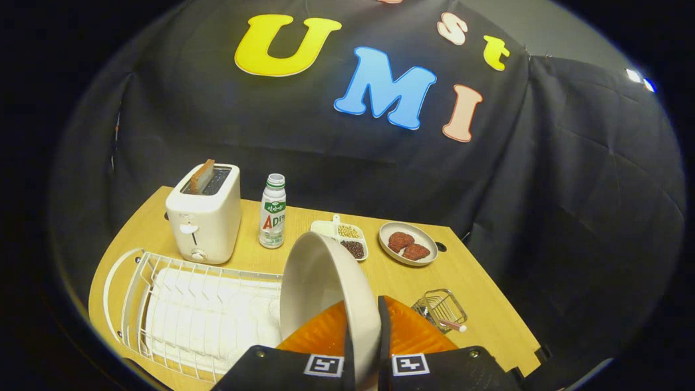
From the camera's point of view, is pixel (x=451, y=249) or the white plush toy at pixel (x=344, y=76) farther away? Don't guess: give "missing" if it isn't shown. missing
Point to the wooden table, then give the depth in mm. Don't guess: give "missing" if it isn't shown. (x=473, y=290), 461 millimetres
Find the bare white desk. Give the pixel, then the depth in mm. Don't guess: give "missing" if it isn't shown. missing
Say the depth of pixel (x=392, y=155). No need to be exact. Roughly 829 millimetres
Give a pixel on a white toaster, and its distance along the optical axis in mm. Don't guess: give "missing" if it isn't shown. (x=204, y=213), 312 millimetres
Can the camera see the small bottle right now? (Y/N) Y
